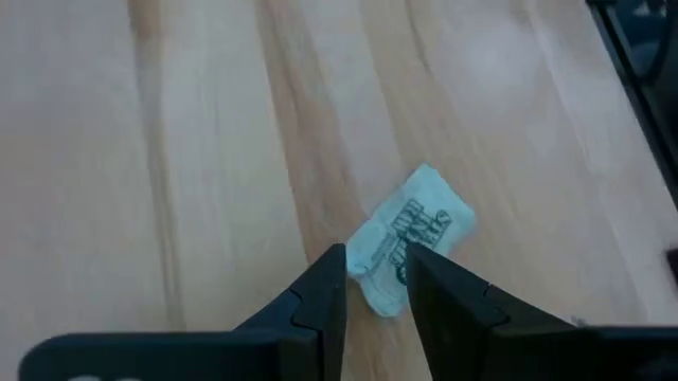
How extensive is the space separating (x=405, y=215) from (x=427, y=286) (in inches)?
2.28

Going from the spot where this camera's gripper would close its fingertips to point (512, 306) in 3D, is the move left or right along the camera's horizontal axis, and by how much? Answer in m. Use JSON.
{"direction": "right", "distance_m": 0.022}

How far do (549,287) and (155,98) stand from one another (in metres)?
0.180

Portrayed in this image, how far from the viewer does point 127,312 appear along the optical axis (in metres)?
0.110

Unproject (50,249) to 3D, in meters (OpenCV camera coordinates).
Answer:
(-0.094, 0.018, 0.109)

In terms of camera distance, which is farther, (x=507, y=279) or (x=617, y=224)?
(x=617, y=224)

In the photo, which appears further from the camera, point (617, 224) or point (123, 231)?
point (617, 224)

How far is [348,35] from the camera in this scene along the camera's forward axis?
0.158 m

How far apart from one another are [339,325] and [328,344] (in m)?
0.016

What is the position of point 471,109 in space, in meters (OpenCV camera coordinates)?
(0.062, -0.040, 0.164)

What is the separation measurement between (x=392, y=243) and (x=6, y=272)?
12.8cm

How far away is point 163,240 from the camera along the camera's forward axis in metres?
0.118

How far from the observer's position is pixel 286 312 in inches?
2.50

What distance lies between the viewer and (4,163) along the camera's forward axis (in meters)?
0.112

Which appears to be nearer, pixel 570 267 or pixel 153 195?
pixel 153 195

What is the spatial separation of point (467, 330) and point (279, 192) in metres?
0.086

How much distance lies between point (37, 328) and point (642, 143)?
279 mm

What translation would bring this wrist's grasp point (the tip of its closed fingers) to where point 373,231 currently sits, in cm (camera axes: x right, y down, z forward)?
(0.2, -0.4, 2.6)

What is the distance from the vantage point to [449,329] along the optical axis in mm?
72

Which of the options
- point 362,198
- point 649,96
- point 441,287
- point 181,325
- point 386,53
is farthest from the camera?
point 649,96

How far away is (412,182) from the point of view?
145mm

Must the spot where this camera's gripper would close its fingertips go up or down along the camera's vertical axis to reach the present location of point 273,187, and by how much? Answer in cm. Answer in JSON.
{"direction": "up", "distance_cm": 2.1}

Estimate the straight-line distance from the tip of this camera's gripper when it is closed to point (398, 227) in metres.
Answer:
0.032

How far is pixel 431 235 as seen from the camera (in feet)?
0.462

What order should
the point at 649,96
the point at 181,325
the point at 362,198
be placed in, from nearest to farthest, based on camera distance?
the point at 181,325 < the point at 362,198 < the point at 649,96

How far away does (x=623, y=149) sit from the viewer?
181 millimetres

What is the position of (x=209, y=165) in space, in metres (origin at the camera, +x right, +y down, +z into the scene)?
(-0.050, -0.011, 0.128)
